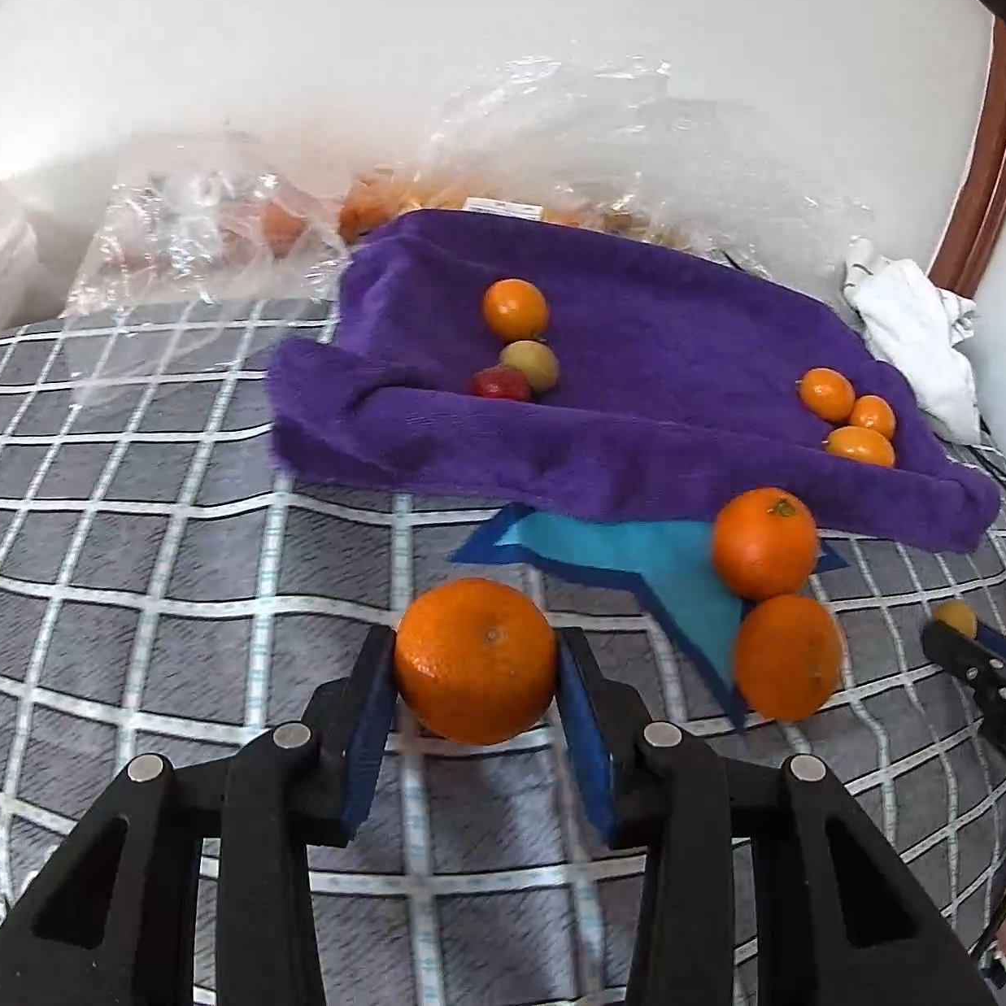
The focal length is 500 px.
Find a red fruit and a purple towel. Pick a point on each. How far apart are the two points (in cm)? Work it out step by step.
Red fruit: at (503, 383), depth ≈ 19.1 cm
Purple towel: at (675, 409), depth ≈ 22.8 cm
Gap in the image plane ≈ 8.7 cm
Depth gap = 22.8 - 19.1 = 3.7 cm
Straight-line distance = sqrt(gap in the image plane^2 + depth gap^2) = sqrt(8.7^2 + 3.7^2) = 9.5 cm
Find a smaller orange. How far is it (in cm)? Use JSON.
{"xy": [512, 302], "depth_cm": 22.4}
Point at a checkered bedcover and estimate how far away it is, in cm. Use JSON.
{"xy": [92, 589], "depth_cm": 13.4}
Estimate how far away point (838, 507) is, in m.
0.185
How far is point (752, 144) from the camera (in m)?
0.321
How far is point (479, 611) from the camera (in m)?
0.109
